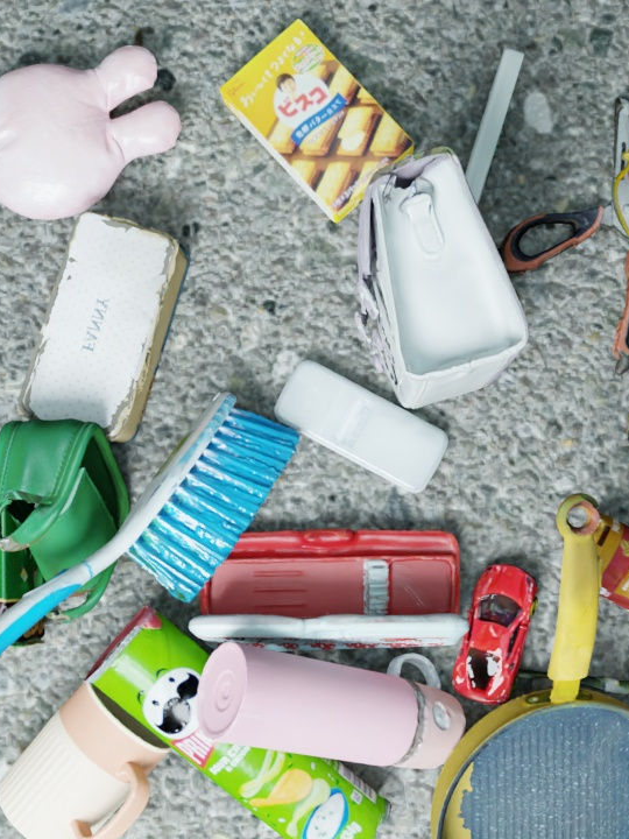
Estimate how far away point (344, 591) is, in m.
0.74
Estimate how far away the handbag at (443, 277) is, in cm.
76.0
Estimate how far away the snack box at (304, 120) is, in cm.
85.4
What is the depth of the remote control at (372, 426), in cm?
84.1
